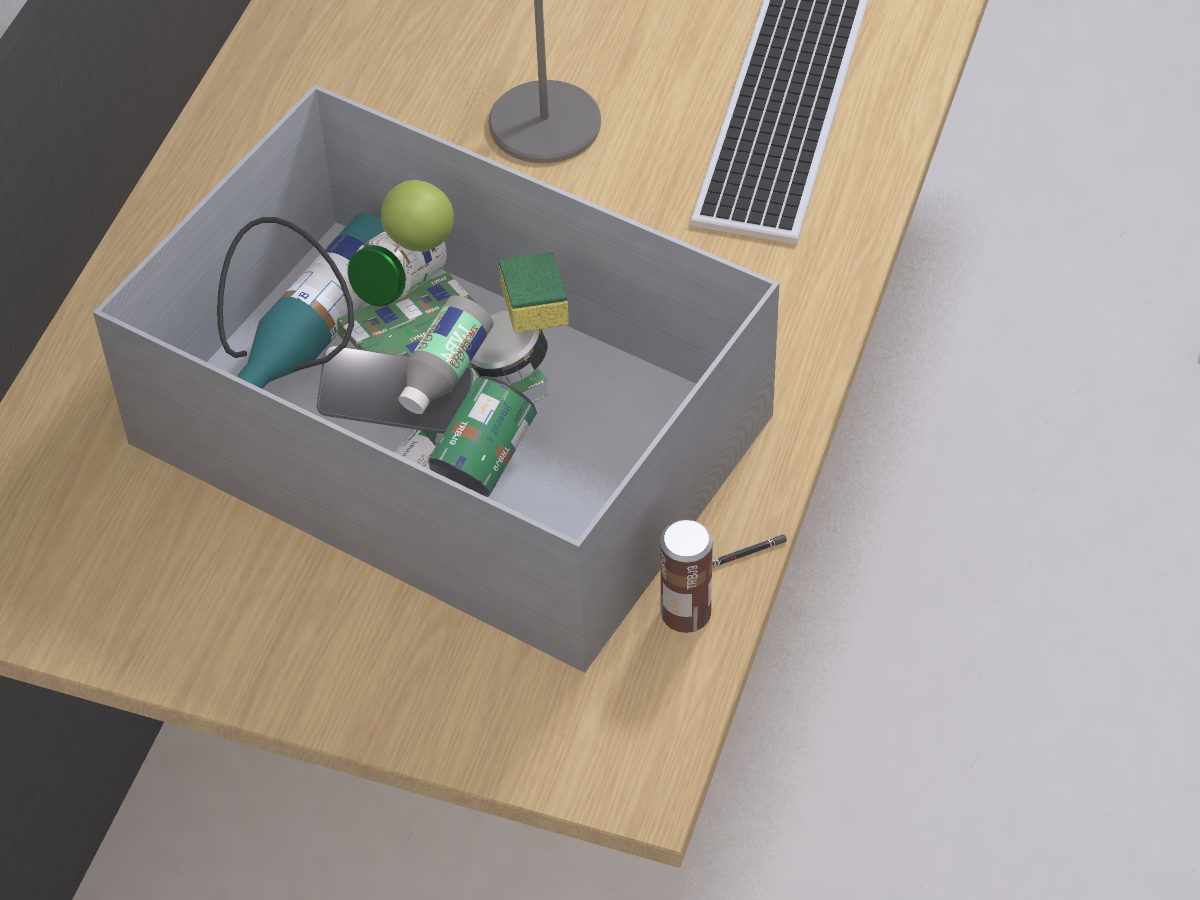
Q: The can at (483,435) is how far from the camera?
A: about 2.61 m
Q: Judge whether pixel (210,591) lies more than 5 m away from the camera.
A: no
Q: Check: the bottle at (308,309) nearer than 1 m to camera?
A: no
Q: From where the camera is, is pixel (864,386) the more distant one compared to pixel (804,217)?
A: yes
